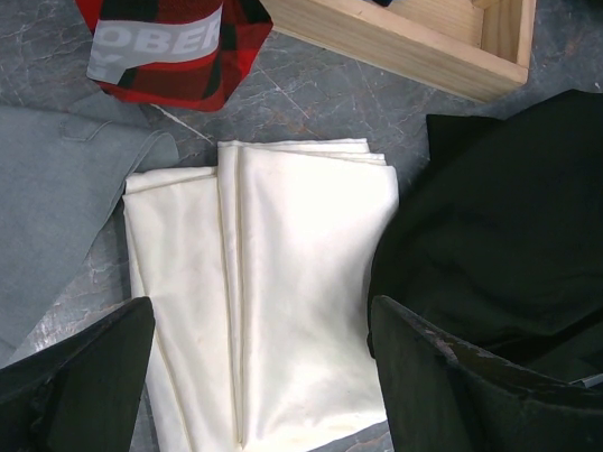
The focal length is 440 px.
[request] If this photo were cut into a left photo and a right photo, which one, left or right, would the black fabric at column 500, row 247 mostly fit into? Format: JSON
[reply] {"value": "right"}
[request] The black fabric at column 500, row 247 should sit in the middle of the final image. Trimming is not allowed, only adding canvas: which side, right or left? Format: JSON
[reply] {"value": "right"}
